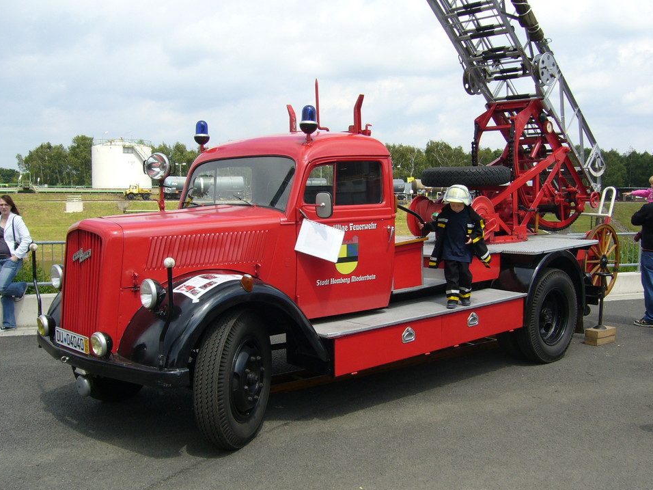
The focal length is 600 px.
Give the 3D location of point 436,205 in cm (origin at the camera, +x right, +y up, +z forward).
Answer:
(129, 47, 706)

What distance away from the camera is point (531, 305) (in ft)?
20.9

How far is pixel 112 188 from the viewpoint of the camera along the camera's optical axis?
7909 centimetres

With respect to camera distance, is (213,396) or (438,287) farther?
(438,287)

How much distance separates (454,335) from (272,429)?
6.44ft

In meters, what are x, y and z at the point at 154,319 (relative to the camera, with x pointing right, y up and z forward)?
(-1.17, -0.51, 4.06)

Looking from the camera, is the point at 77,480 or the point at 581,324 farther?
the point at 581,324

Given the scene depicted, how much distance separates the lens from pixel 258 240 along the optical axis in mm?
4610

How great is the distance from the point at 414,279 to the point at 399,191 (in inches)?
36.0

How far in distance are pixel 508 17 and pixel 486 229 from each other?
9.97ft

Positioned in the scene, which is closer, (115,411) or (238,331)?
(238,331)

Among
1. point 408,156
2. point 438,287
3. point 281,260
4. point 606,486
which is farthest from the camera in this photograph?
point 408,156

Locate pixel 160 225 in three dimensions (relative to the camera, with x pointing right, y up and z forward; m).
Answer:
(-1.19, 0.14, 4.28)

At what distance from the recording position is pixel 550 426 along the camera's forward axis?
471 centimetres

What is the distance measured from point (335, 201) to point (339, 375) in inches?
57.6

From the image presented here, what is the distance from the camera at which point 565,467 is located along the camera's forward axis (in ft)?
13.1

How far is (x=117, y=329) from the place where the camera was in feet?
13.6

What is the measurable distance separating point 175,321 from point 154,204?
120ft

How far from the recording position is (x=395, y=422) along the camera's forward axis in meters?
4.80

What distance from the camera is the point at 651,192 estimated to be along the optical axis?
8.29 metres

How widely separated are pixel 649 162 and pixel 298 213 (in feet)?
279

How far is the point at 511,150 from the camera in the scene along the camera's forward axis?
8.12m

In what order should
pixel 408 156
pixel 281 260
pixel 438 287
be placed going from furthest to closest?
pixel 408 156 → pixel 438 287 → pixel 281 260
